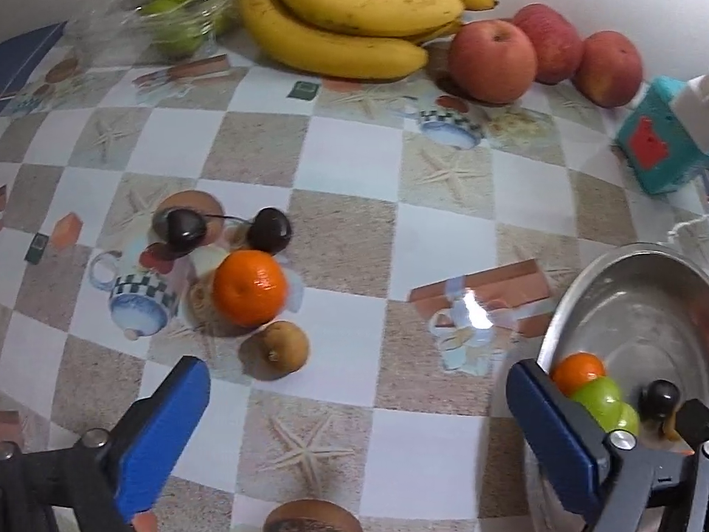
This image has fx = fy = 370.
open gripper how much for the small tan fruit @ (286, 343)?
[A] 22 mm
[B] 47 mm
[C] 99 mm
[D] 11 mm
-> [A]
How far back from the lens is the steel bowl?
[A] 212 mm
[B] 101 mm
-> [A]
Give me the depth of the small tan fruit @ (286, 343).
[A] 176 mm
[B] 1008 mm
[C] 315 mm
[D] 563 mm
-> [A]
